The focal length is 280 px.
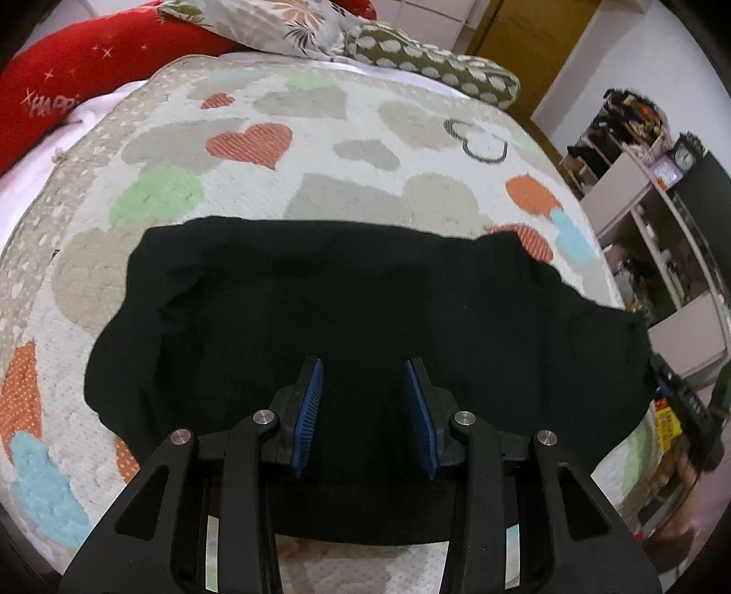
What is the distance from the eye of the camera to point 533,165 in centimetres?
36.6

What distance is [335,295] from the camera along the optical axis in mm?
149

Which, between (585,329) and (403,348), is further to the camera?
(585,329)

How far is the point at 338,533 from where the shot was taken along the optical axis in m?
0.093

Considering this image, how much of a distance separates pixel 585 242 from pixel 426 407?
1.274ft

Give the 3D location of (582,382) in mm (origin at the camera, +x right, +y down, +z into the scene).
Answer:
(169, 64, 160)

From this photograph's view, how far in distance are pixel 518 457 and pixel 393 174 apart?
10.08 inches

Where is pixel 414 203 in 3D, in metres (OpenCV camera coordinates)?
(0.047, -0.086, 0.240)

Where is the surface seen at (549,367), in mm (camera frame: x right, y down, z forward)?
(132, 48, 162)

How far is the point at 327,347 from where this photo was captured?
135mm

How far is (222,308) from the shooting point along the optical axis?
0.421ft

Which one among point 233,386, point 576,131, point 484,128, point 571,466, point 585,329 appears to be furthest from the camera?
point 576,131

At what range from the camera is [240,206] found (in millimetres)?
195

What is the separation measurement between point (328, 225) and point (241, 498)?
148mm

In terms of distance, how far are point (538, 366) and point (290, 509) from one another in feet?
0.563

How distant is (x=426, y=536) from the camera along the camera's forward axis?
0.316 feet

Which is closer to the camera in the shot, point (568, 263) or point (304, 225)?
point (304, 225)

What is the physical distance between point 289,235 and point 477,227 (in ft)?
0.601

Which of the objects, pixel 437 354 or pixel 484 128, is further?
pixel 484 128

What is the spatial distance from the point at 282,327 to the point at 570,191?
51.9 centimetres

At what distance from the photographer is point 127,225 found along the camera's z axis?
16.3 cm

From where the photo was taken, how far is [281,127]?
0.259 m

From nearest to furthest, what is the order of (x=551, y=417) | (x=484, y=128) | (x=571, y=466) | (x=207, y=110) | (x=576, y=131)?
(x=571, y=466)
(x=551, y=417)
(x=207, y=110)
(x=484, y=128)
(x=576, y=131)
